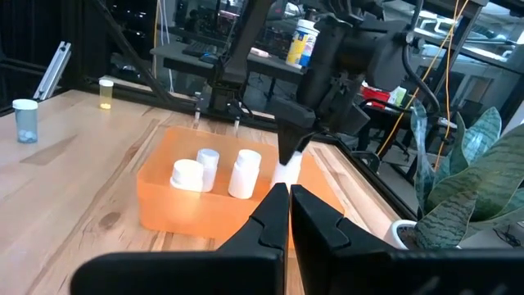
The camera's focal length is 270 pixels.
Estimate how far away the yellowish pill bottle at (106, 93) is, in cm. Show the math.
Real size ≈ 6.6 cm
Edges: (106, 79), (106, 109)
Size in the image = 109 - 79 = 30 px
Distance = focal length × real size / size in the image = 270 × 6.6 / 30 = 59.4 cm
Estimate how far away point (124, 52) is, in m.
0.664
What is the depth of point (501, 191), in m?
0.234
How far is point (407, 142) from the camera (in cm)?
353.6
